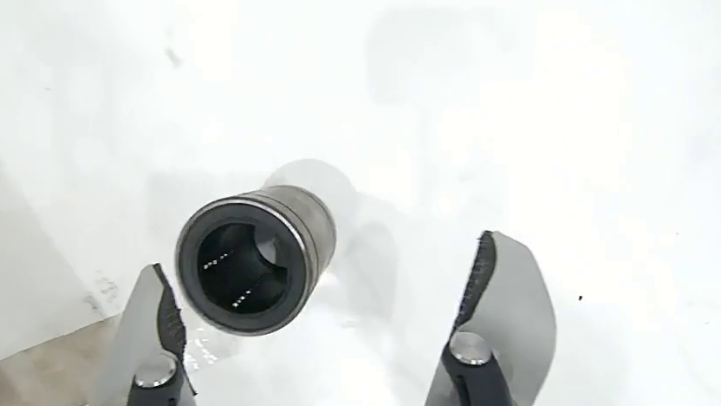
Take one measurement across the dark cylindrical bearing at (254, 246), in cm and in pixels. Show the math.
Physical size ≈ 5.0 cm
Edges: (241, 194), (277, 329)
Size in pixels = √((277 − 241)² + (329 − 194)²) = 140 px
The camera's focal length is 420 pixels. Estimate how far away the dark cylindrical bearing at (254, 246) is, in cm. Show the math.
Distance = focal length × physical size ÷ size in pixels = 420 × 5.0 ÷ 140 = 15.0 cm
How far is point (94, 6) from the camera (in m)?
0.205
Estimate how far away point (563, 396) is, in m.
0.215
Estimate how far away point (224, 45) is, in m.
0.201
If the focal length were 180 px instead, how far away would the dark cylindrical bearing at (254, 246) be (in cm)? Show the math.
Distance = focal length × physical size ÷ size in pixels = 180 × 5.0 ÷ 140 = 6.4 cm
